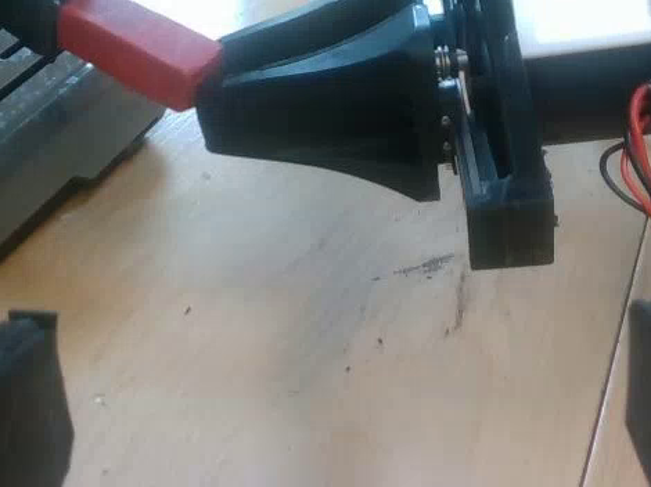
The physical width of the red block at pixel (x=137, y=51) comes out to 1 in.
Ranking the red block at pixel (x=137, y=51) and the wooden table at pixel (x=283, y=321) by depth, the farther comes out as the wooden table.
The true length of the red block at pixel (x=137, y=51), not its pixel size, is 2 in.
